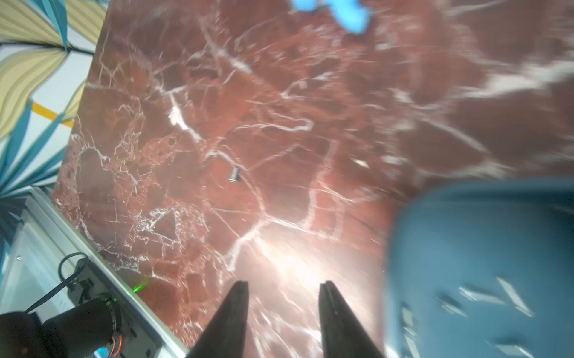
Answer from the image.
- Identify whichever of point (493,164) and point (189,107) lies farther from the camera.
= point (189,107)
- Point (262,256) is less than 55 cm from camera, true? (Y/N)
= Y
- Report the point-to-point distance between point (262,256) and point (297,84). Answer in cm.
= 18.5
